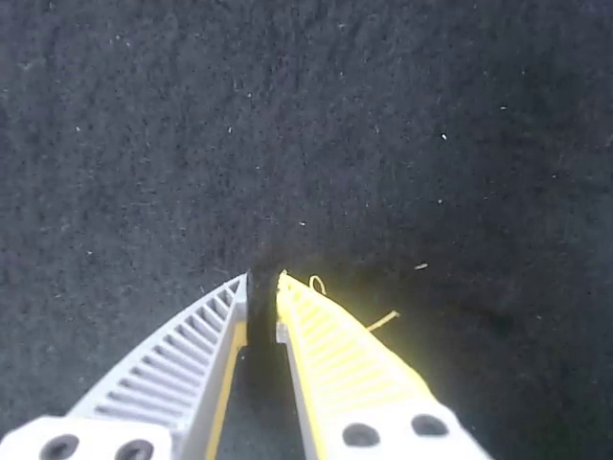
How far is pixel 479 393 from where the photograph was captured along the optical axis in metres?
0.130

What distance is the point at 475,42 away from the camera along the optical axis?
0.135 meters

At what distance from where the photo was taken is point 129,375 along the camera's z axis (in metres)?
0.087

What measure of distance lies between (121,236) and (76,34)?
6.4 centimetres

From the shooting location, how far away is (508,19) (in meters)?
0.136

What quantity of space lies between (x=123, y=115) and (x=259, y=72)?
0.143 feet

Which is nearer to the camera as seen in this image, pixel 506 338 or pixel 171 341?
pixel 171 341

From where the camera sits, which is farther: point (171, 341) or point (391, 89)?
point (391, 89)

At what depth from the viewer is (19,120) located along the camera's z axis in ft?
0.437

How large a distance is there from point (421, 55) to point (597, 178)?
0.065 metres

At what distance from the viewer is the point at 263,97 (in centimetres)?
13.4

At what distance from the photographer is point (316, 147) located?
5.26 inches

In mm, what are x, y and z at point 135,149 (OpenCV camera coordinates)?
(-49, -22, 133)

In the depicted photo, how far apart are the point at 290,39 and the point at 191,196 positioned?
5.7 cm

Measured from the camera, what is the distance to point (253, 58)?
135 millimetres

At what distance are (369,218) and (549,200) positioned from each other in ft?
0.179

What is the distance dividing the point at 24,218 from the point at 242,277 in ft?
0.227

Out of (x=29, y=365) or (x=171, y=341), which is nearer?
(x=171, y=341)

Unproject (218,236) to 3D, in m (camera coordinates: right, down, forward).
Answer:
(-0.023, 0.004, 0.132)

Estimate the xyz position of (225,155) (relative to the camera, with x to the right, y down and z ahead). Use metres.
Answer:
(-0.021, -0.021, 0.133)

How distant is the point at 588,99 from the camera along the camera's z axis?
0.440 feet
